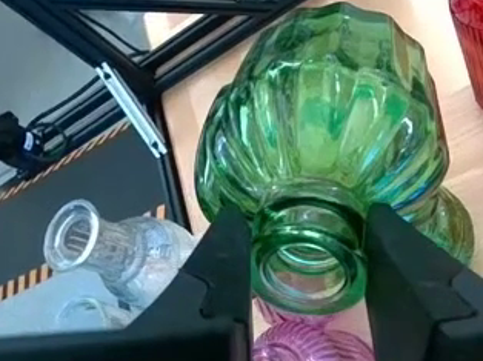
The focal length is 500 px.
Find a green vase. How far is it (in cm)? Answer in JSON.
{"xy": [322, 146], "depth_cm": 11.0}
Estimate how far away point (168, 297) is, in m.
0.067
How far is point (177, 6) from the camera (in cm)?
65.7
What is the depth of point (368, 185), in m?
0.111
